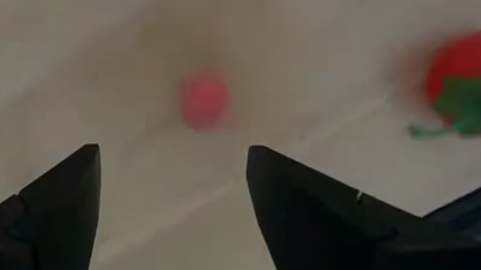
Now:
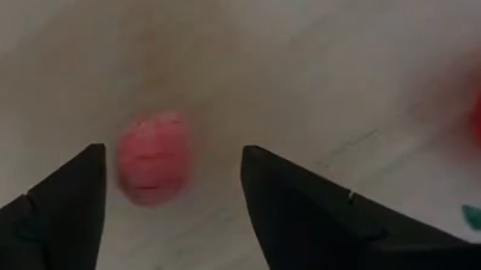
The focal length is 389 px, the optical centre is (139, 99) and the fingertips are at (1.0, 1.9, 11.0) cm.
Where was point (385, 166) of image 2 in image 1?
[363, 114]
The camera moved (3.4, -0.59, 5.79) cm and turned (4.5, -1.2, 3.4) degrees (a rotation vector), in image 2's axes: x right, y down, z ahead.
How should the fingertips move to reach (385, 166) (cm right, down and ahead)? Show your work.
Same point in image 1: (363, 114)
Lens distortion: small
Without the rotation = (363, 114) rotated by (-4.5, 1.2, -3.4) degrees = (377, 131)
Shift in y = 131 - 166 = -35 px
Pixels from centre = 131 - 99 = 32 px
Depth = (focal length * move down - pixels from centre * move ahead) / shift = (389 * (-0.59) - 32 * 5.79) / (-35) = (-229.51 - 185.28) / (-35) = -414.79 / (-35) = 11.9 cm
Right of the camera = (x - centre x) * depth / focal length = (385 - 139) * 11.9 / 389 = 7.5 cm
Down from the camera = (y - centre y) * depth / focal length = (166 - 99) * 11.9 / 389 = 2.0 cm
From the fingertips = (right, down, depth) - fingertips = (7.5, 2.0, 11.9) - (1.0, 1.9, 11.0) = (6.5, 0.1, 0.9) cm
Is that point where the fingertips would close? no
